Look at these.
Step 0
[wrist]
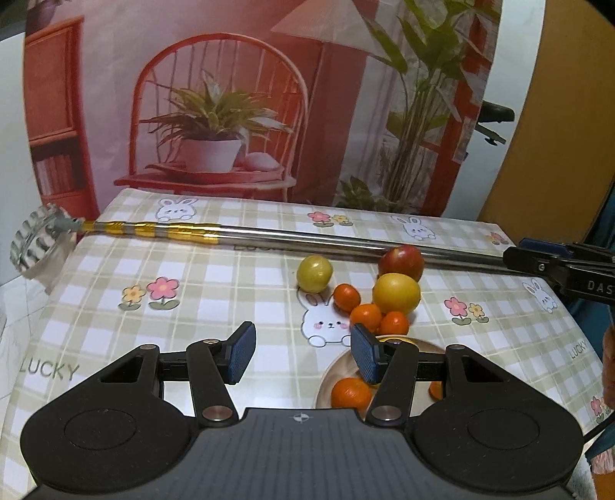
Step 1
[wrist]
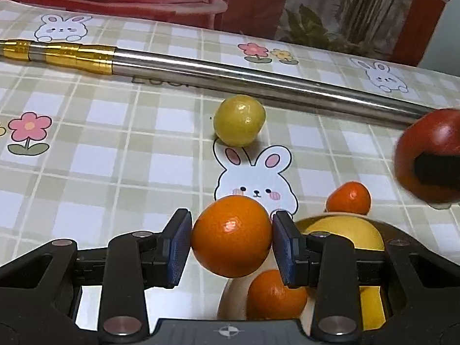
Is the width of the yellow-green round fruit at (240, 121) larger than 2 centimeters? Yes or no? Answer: Yes
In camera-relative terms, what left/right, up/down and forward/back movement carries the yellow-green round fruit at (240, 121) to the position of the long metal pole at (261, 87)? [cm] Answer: 2.4 centimeters right; 3.7 centimeters up; 7.2 centimeters forward
